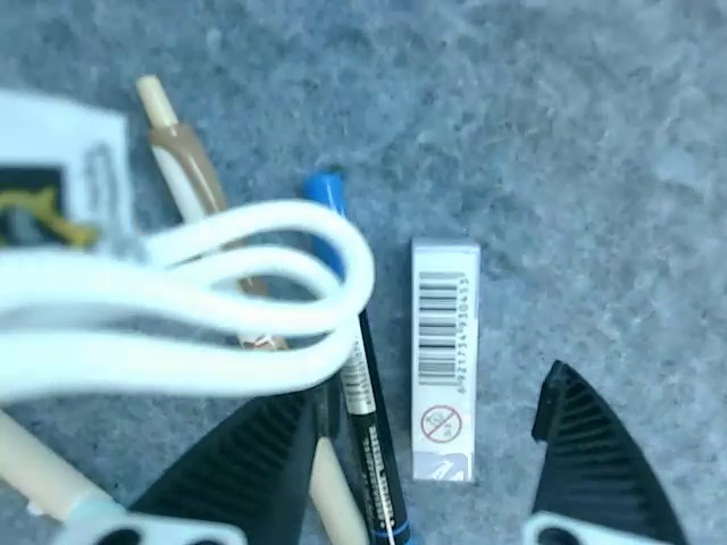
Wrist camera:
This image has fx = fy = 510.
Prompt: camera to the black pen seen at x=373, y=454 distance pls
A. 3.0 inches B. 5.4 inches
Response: B

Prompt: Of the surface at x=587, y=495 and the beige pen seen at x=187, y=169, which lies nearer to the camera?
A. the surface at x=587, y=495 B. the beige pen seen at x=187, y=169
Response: A

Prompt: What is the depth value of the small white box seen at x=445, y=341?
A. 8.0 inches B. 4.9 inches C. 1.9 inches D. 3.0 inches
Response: B

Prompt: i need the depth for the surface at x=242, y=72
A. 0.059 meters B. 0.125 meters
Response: B

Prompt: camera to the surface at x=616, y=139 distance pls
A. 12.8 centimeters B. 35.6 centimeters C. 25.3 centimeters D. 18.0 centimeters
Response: A

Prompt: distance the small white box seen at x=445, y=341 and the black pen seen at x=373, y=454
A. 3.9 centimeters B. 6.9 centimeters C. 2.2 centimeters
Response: A

